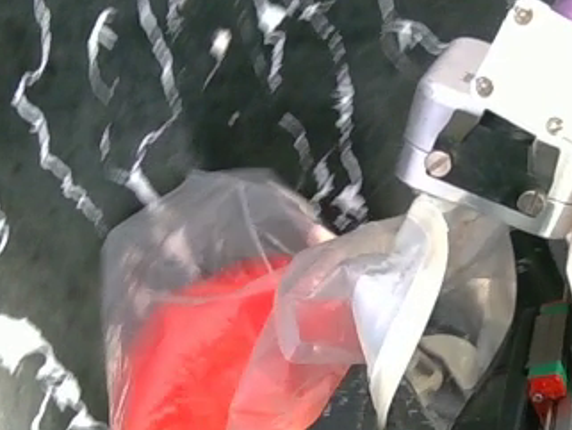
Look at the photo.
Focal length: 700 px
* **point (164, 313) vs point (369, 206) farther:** point (369, 206)
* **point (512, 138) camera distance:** 13.1 centimetres
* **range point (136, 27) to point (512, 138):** 15.4 centimetres
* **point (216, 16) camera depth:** 25.4 centimetres
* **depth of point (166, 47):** 24.9 centimetres
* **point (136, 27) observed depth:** 24.7 centimetres
